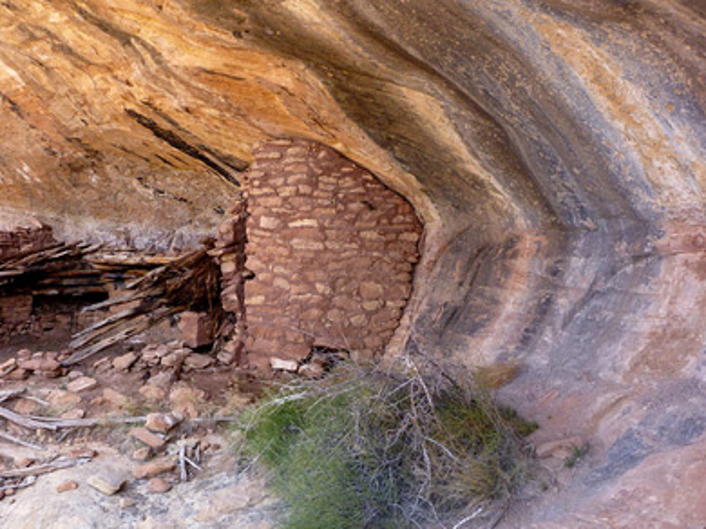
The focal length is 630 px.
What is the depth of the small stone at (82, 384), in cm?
481.6
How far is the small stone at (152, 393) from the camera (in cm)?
455.9
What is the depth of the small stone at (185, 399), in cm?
444.7
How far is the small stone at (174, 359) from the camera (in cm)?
517.6
